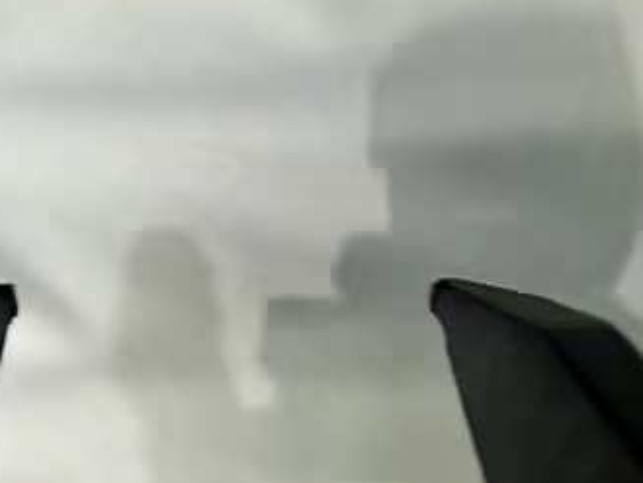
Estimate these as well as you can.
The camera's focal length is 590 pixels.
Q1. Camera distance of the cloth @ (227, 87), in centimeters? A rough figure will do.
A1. 15 cm

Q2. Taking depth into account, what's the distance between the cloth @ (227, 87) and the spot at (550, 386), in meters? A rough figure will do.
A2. 0.11 m

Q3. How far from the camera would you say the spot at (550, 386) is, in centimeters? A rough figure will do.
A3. 7 cm

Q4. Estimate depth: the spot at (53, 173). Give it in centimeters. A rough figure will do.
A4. 15 cm

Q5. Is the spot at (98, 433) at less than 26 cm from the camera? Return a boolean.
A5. true

